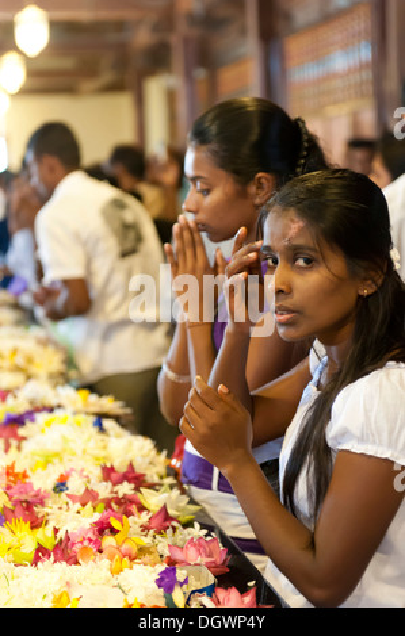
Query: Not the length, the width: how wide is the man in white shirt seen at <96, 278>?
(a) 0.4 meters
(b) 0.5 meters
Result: a
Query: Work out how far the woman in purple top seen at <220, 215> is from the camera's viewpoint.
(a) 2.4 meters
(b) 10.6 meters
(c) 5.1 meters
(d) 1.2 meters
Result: a
